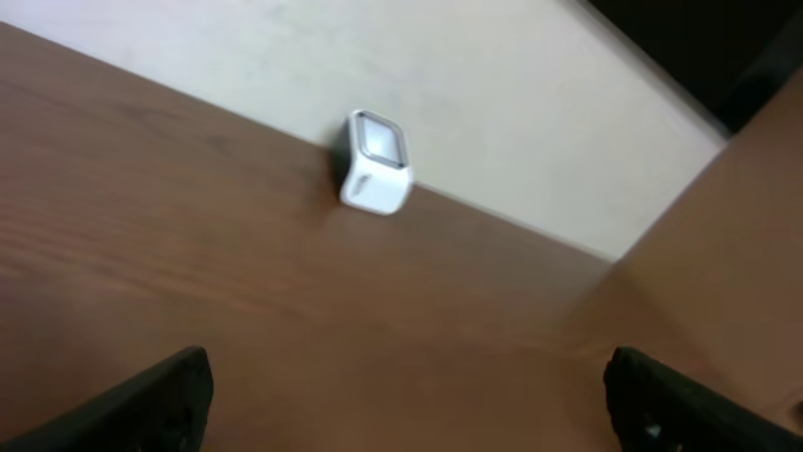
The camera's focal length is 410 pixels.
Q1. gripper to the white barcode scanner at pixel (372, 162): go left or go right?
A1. left

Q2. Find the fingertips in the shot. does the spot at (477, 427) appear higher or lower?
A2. lower

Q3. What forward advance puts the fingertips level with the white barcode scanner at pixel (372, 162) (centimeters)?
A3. 42.3

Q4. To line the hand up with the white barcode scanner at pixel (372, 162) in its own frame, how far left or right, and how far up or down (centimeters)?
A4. left: 4.1, down: 8.0

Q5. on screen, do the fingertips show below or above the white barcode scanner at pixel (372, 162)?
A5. below

